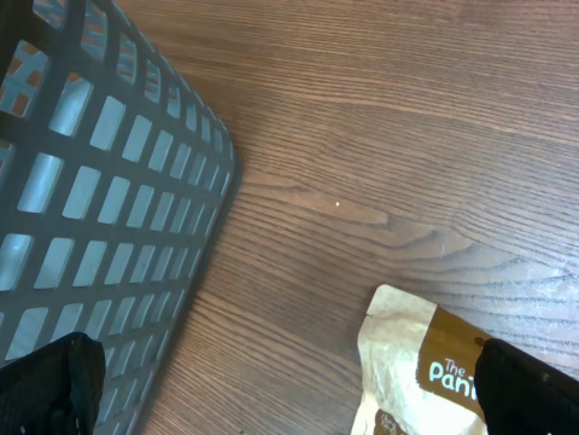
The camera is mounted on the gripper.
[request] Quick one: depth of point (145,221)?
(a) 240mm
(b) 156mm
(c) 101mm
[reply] (a)
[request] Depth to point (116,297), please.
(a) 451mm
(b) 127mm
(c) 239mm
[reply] (c)
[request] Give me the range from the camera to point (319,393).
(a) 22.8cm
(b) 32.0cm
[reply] (b)
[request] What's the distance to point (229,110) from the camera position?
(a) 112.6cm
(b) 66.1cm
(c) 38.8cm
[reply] (c)
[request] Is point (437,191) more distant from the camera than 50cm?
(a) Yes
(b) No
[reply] (b)
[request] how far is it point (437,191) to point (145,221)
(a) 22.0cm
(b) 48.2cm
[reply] (a)
